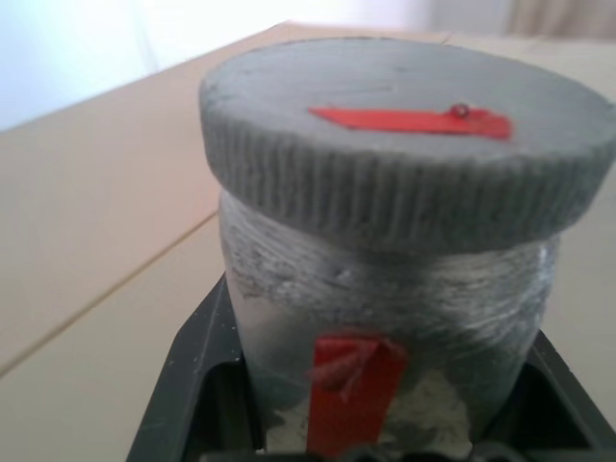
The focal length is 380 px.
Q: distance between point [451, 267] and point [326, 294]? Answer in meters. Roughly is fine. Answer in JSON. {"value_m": 0.02}
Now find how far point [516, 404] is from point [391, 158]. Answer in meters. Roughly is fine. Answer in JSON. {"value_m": 0.05}
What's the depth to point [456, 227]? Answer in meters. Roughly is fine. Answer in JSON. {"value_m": 0.05}
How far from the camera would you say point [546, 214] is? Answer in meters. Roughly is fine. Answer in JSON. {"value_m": 0.05}
